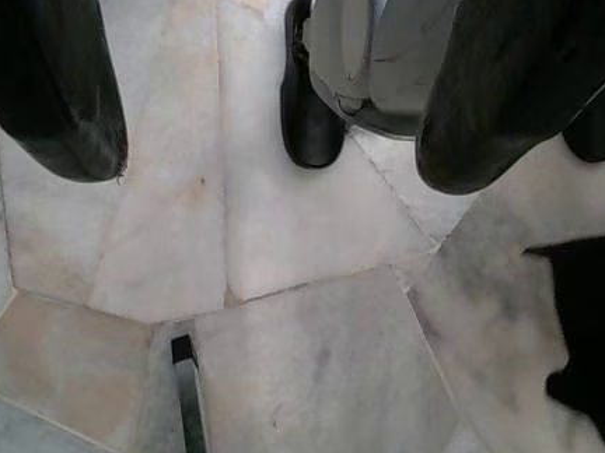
Along the camera's viewing axis, the spot at column 367, row 10 is 29.3 cm out.
A straight line from the spot at column 367, row 10 to the spot at column 318, row 213 would be 34.4 cm long.
Straight-line distance, the spot at column 37, row 380 to the spot at column 150, row 315: 13.9 cm.
The estimated depth of the spot at column 202, row 344 from the camera is 60.4 cm.
The straight-line distance between the spot at column 202, row 344 and the spot at column 137, row 197 is 17.3 cm.
